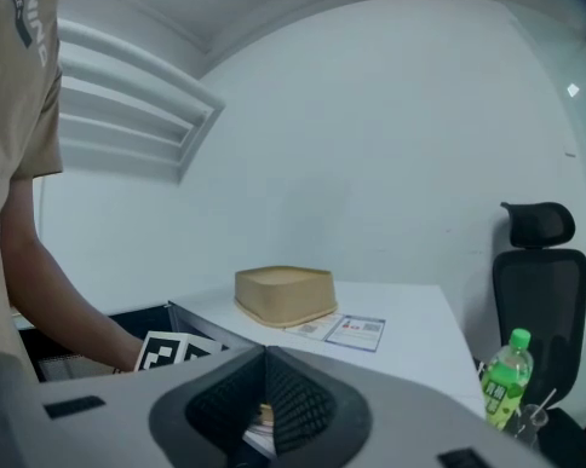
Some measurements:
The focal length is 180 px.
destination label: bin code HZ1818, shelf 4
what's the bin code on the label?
the bin code is HZ1818.
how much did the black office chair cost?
i can't tell what the chair cost from a photo.
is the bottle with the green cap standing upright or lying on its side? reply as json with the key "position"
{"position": "upright"}
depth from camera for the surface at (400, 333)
0.151 m
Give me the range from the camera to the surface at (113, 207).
0.783 m
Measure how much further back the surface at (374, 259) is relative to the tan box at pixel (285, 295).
0.503 m
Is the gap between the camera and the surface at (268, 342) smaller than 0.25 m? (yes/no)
yes
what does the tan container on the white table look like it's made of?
it looks like it's made of cardboard or thick paper.
